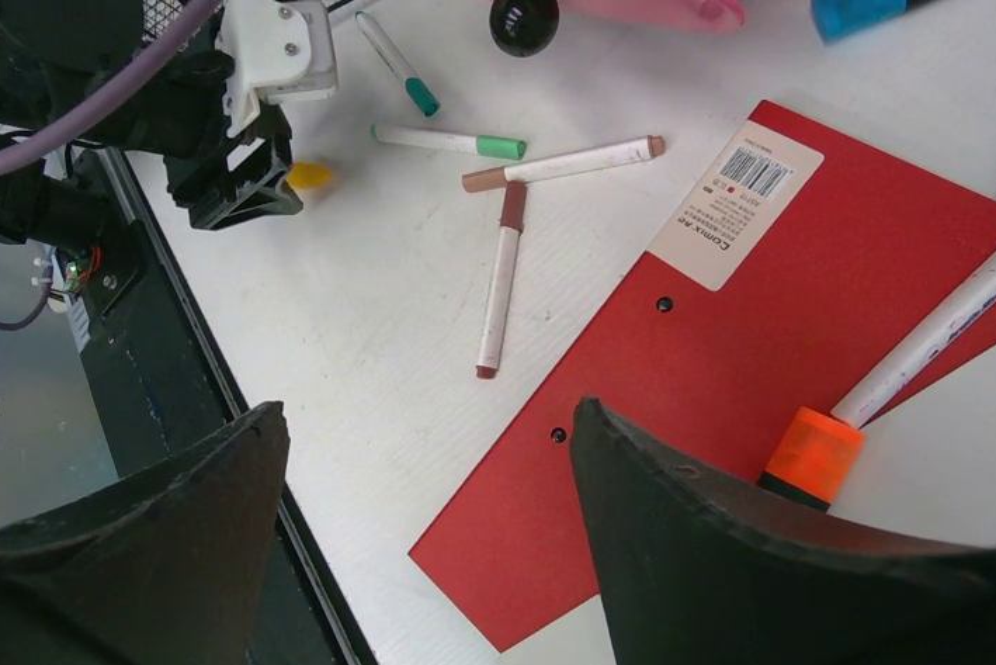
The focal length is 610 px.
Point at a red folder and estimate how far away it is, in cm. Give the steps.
Pixel: (735, 353)
Edges: (447, 594), (896, 159)
Size in the image = sqrt((896 - 447)^2 + (594 - 159)^2) = 625 px
Real size: about 30.5 cm
Distance = focal length * real size / size in the image = 610 * 30.5 / 625 = 29.8 cm
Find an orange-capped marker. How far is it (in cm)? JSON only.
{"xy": [814, 453], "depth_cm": 25.2}
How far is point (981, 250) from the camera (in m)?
0.25
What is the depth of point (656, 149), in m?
0.34
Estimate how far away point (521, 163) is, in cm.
37.3
